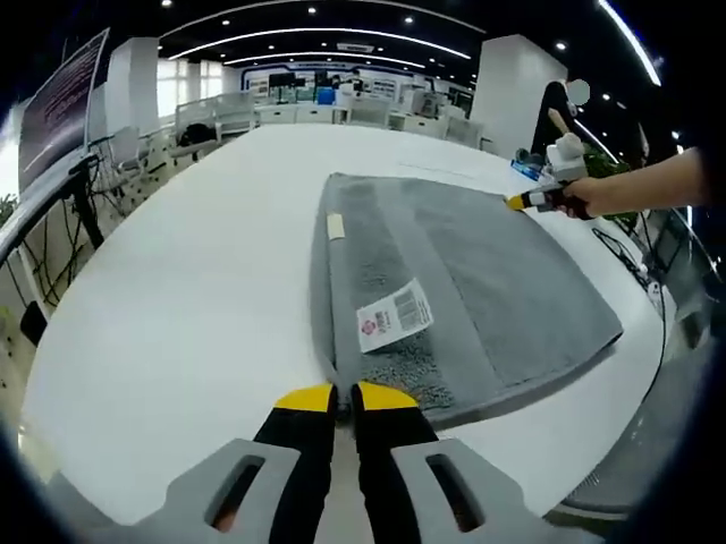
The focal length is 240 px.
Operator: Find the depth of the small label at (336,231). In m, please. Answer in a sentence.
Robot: Measured from the camera, the small label at (336,231) is 0.222 metres away.
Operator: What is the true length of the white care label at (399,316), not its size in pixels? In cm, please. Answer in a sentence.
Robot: The real-world length of the white care label at (399,316) comes to approximately 4.5 centimetres.
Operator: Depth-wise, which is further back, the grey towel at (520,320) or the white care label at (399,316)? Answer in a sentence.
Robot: Looking at the grey towel at (520,320) and the white care label at (399,316), the one further back is the grey towel.
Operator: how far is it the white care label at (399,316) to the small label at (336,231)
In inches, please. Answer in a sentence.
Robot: Measured point to point, the white care label at (399,316) and the small label at (336,231) are 4.6 inches apart.
